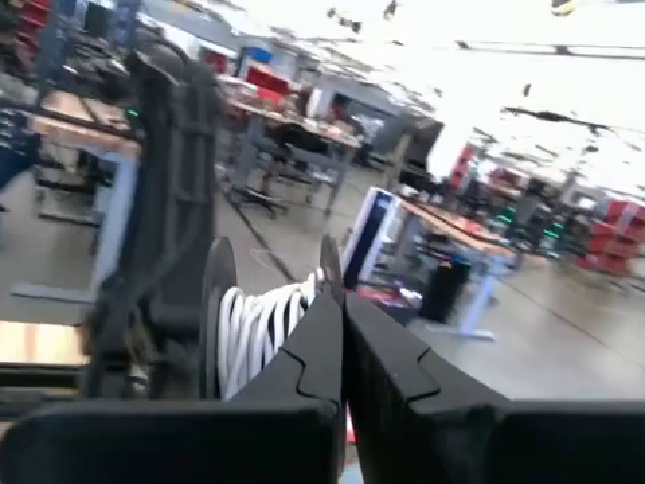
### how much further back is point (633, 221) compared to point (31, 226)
2.66m.

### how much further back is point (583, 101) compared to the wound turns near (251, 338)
4.63m.

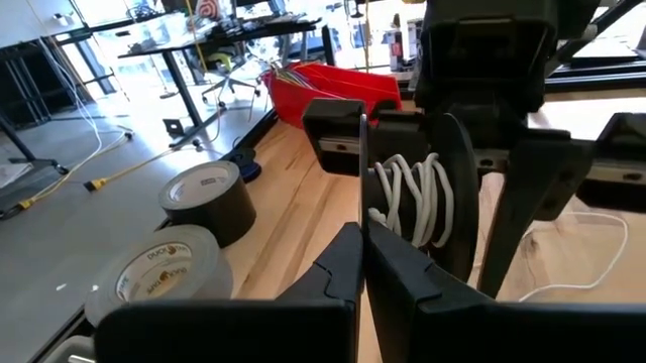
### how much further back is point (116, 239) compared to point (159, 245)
1.47m.

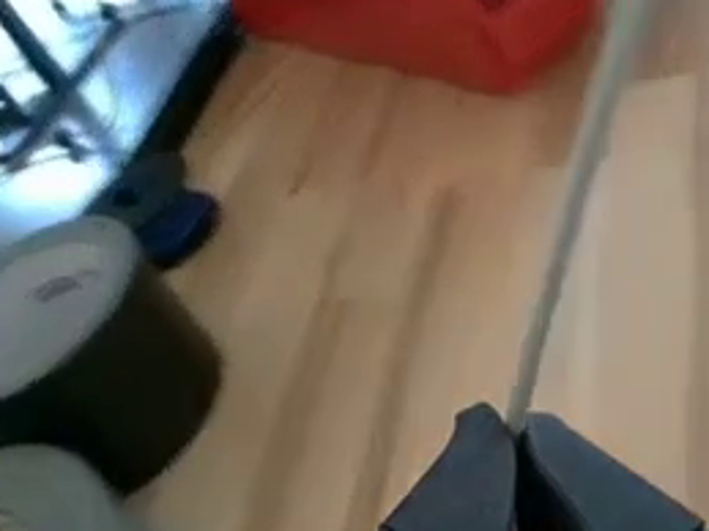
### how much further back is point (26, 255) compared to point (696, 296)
0.08m.

